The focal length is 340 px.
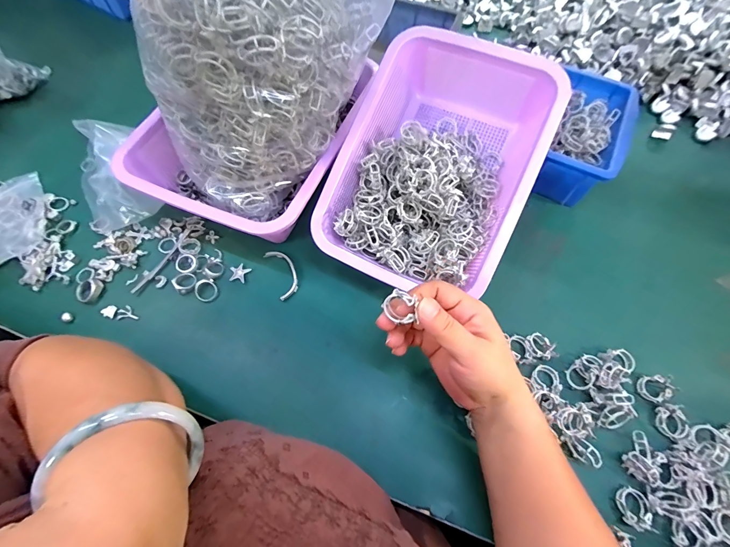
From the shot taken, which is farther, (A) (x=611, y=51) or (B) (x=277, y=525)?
(A) (x=611, y=51)

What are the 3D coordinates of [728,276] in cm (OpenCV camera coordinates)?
(44.0, 0.4, 40.8)

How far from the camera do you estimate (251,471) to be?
0.739 feet

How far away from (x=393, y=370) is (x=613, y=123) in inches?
16.69

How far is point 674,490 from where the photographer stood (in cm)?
30.6

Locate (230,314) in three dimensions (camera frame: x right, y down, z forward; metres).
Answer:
(-0.151, 0.046, 0.377)

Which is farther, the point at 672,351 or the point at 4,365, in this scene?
the point at 672,351

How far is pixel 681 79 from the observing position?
509mm

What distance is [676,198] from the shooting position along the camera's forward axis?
1.490 feet

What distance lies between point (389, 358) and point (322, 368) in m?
0.071

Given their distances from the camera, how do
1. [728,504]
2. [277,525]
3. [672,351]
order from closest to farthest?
[277,525], [728,504], [672,351]

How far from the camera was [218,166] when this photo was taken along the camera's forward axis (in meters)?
0.347

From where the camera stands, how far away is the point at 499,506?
26.6 cm

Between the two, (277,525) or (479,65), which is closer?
(277,525)

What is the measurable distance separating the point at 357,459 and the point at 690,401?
0.346 meters

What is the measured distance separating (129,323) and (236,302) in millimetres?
118

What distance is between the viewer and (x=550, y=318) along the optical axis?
396mm

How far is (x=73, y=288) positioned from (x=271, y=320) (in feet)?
0.750

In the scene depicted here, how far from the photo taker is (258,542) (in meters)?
0.194

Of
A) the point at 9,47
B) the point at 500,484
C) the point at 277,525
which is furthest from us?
the point at 9,47

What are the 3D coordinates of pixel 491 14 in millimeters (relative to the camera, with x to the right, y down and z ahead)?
(230, -472, 613)

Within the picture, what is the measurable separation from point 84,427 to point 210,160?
0.879 ft

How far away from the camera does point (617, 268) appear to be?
422 mm
